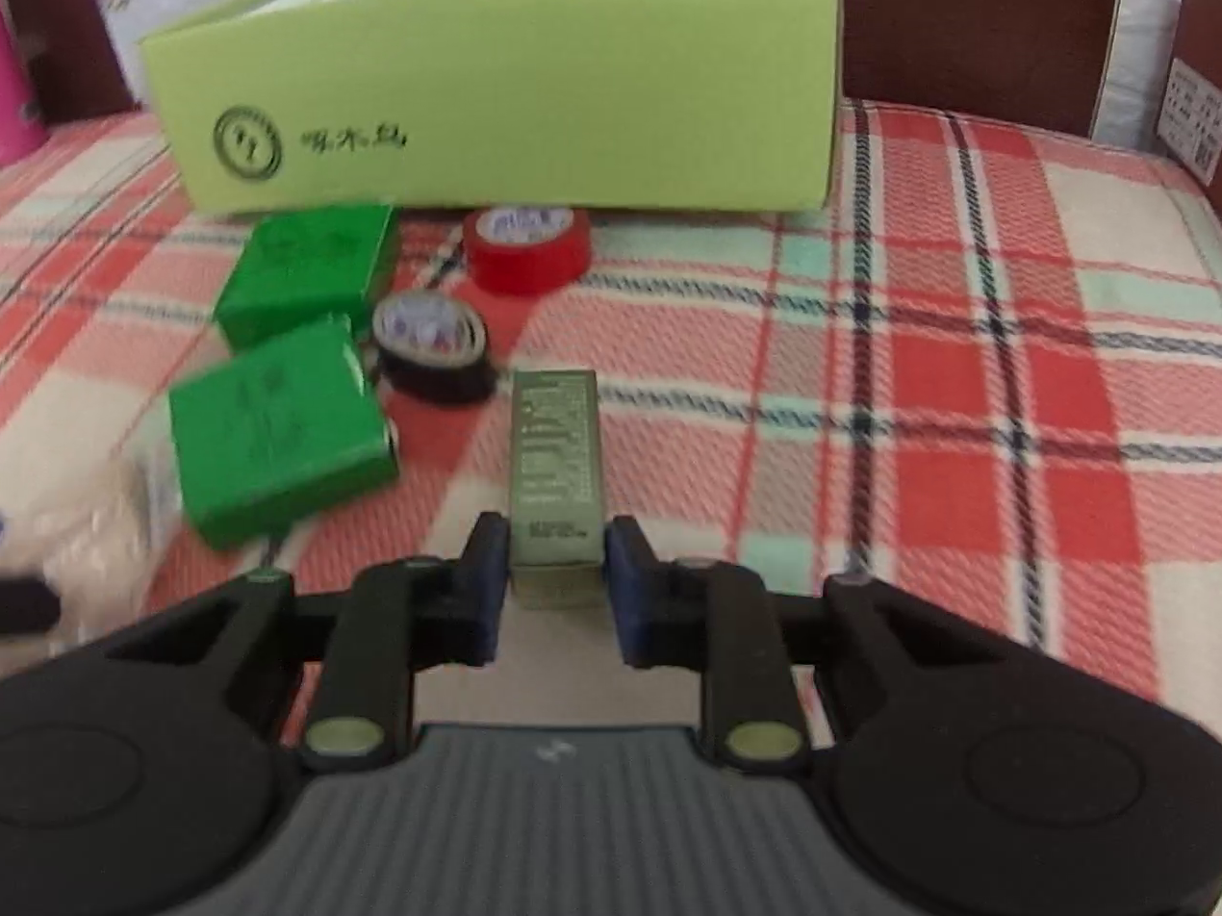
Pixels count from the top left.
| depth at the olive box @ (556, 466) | 14.4 centimeters. |
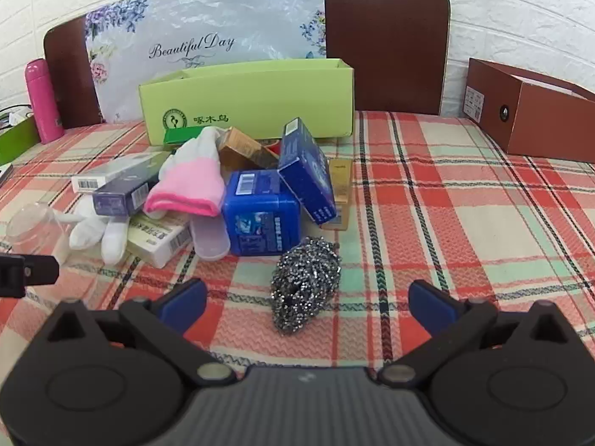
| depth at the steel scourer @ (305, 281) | 18.8 centimeters. |
